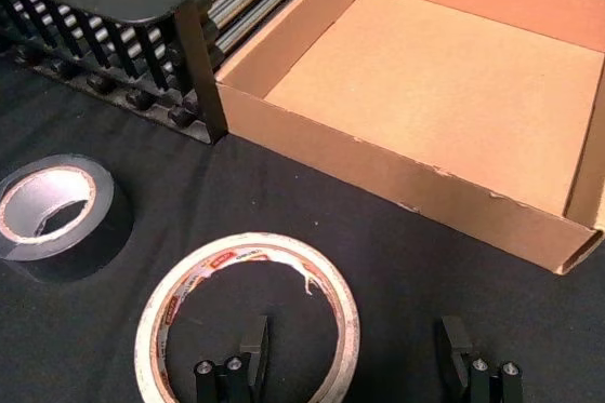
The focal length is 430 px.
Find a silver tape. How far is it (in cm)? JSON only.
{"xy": [104, 230], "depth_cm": 19.1}
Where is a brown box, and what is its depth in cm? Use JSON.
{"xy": [400, 179], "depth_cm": 20.9}
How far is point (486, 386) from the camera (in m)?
0.148
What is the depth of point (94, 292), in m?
0.193
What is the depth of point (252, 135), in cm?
24.2
